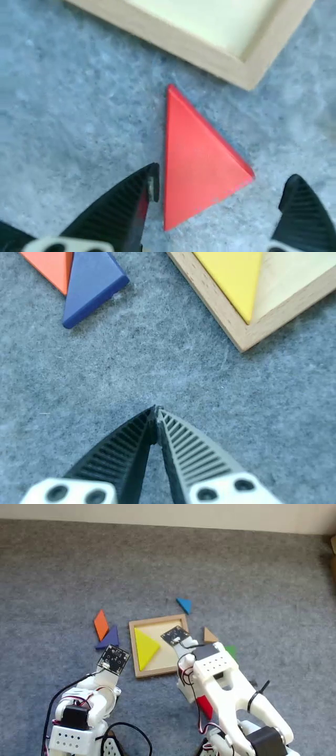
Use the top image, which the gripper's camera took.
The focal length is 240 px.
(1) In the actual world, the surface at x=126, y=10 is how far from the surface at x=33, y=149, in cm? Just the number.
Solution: 9.4
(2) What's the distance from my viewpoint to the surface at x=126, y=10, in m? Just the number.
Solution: 0.088
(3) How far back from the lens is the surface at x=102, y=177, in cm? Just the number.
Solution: 14.0
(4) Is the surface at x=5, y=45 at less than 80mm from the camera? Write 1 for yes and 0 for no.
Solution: 0
